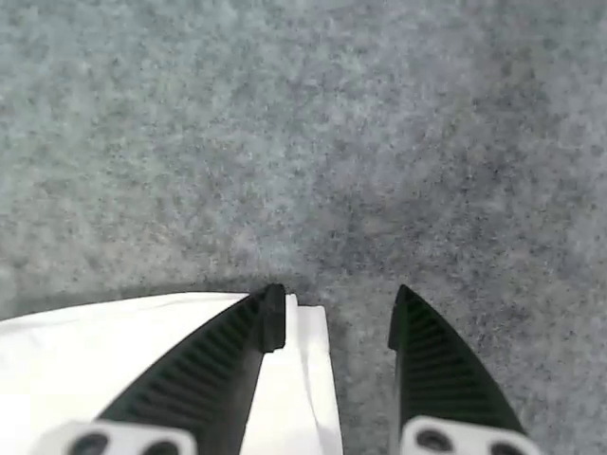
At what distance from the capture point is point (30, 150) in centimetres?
13.9

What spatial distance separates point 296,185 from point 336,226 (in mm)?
20

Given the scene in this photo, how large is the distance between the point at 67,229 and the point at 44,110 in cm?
3.9

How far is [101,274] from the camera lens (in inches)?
5.69

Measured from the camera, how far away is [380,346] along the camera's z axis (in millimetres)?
154

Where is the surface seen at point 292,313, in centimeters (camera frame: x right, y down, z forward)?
(-0.7, 2.9, 14.7)

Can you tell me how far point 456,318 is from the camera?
15.5cm

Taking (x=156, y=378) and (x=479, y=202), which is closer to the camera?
(x=156, y=378)

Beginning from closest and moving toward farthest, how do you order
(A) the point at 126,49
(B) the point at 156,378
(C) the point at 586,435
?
(B) the point at 156,378 → (A) the point at 126,49 → (C) the point at 586,435

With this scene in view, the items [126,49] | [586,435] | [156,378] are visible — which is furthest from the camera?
[586,435]

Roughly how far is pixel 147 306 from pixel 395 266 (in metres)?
0.087

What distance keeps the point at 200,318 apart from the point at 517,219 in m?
0.116

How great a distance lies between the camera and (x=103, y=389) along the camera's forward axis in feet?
0.487

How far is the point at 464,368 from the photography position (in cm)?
9.3

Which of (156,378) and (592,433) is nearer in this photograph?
(156,378)

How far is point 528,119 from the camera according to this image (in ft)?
0.486

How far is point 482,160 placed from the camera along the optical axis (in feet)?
0.487

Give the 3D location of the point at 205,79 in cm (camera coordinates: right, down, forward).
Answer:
(-3.5, -4.9, 14.0)

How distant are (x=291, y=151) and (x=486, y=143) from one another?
0.220ft

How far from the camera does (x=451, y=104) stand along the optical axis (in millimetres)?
146

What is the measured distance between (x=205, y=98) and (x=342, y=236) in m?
0.065

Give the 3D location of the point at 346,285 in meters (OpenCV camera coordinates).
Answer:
(0.012, 0.020, 0.150)
